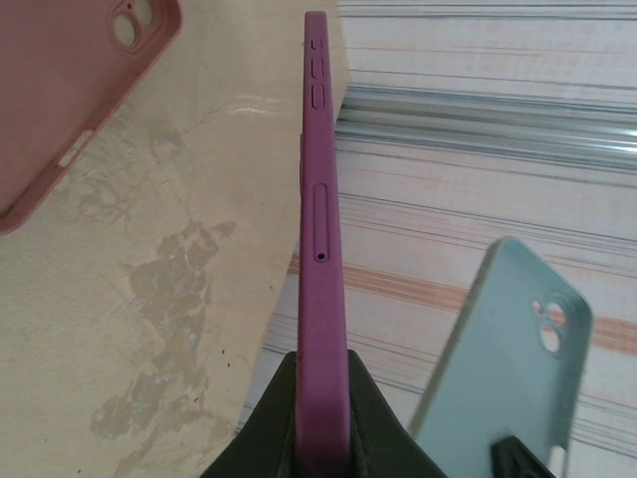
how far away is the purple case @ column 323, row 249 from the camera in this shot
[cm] roughly 8.0 cm
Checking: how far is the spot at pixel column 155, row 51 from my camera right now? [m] roughly 0.207 m
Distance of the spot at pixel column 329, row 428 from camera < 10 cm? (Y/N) Y
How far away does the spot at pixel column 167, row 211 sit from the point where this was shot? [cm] roughly 24.7 cm
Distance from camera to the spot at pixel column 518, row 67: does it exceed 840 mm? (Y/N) N
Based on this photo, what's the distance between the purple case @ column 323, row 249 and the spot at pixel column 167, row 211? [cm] roughly 19.3 cm
